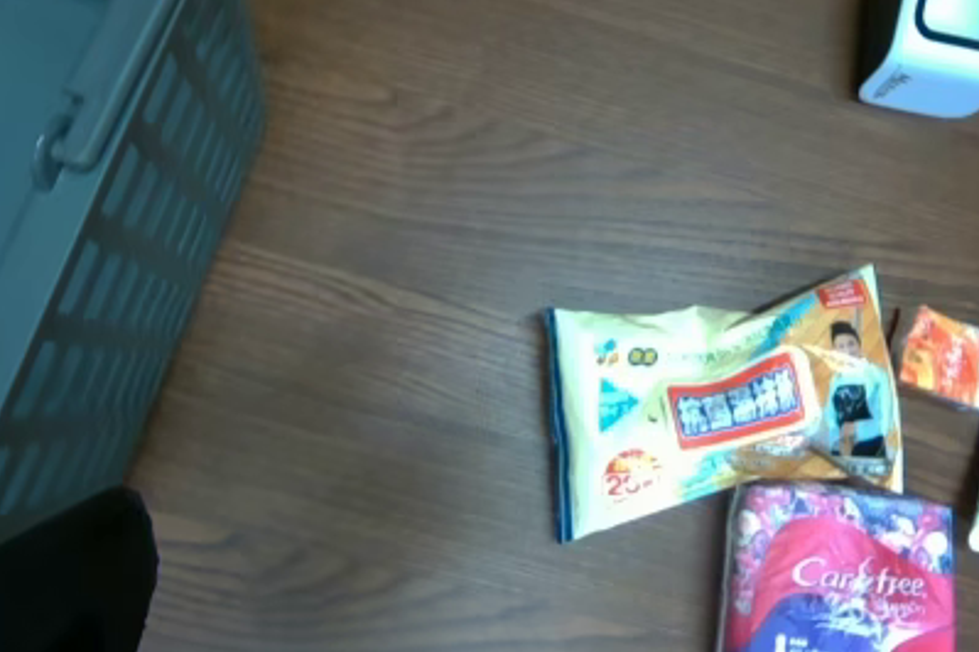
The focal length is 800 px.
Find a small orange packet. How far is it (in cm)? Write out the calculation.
Location: (960, 359)
Edges: (942, 398), (968, 324)
Size in the image = √((968 - 942)² + (398 - 324)²) = 78 px
Actual size ≈ 5.2 cm
Distance from the camera = focal length · actual size / size in the image = 800 · 5.2 / 78 = 53.3 cm
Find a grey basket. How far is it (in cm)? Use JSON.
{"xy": [18, 74], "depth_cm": 46.1}
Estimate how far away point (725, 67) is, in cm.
55.5
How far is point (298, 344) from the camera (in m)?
0.48
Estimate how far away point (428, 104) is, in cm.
51.9
